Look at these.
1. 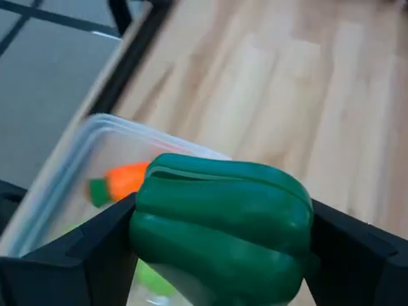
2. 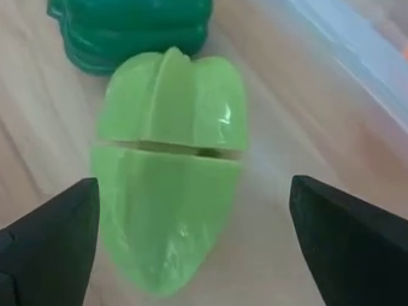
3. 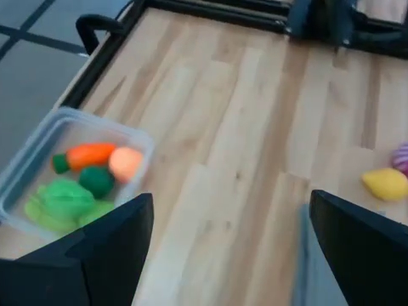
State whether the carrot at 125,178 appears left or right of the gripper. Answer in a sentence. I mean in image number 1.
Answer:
To center on the carrot at 125,178, the arm must translate left.
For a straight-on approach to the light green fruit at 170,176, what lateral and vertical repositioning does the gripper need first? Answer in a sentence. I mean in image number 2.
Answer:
Aiming the tool tip at the light green fruit at 170,176 without moving forward requires 0.3 in to the left and 0.1 in up.
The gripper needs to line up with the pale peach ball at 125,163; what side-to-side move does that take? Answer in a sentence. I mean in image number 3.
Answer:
I need to move sideways to line up with the pale peach ball at 125,163, and the move is 4.7 in to the left.
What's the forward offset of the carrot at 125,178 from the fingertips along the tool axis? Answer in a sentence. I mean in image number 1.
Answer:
The forward offset of the carrot at 125,178 from the gripper's fingertips along the gripper's axis is 6.1 in.
